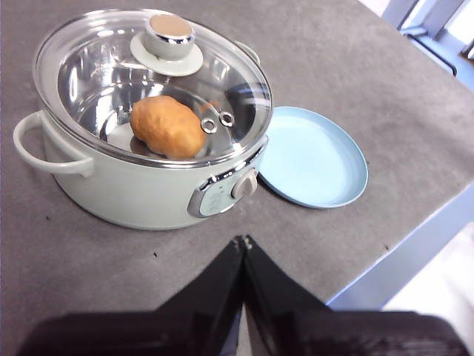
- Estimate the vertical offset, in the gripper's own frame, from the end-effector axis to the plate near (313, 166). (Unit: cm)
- 9.6 centimeters down
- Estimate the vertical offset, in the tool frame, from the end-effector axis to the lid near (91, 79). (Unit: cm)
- 4.3 centimeters up
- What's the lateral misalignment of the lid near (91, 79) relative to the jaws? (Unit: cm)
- 16.6 centimeters left
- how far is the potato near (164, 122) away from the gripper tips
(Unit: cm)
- ~26.3 centimeters
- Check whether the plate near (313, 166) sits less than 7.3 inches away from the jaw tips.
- No
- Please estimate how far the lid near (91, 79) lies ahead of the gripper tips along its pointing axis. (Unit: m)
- ~0.272 meters
